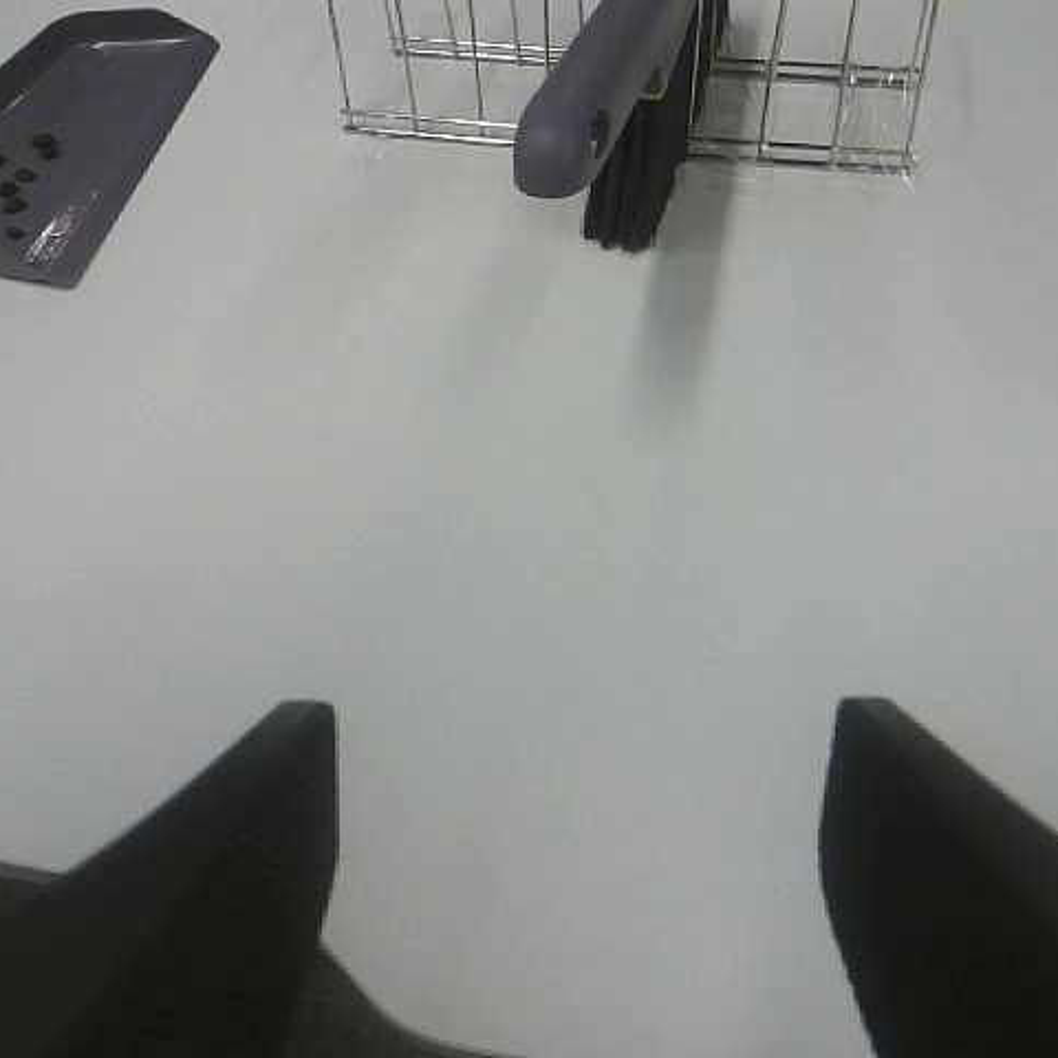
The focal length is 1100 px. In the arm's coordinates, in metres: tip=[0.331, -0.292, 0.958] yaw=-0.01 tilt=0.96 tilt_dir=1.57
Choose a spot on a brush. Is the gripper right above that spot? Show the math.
Brush: pixel (611, 89)
Going straight down, the gripper lands: below the picture
Error right in the picture ≈ 0.013 m
Error up in the picture ≈ 0.272 m
Picture right, in the arm's axes = (cos(yaw), sin(yaw)) = (cos(-0.01), sin(-0.01)) = (1.000, -0.010)
Picture up, in the arm's axes = (-sin(yaw), cos(yaw)) = (0.010, 1.000)
Move = error right * picture right + error up * picture up = 0.013 * (1.000, -0.010) + 0.272 * (0.010, 1.000) = (0.016, 0.272) m
New position = tip + move = (0.331, -0.292) + (0.016, 0.272) = (0.347, -0.020) m
Distance to move = sqrt(0.016^2 + 0.272^2) = 0.272 m
Lined up (within 0.02 m)? 0.272 >= 0.02, so no
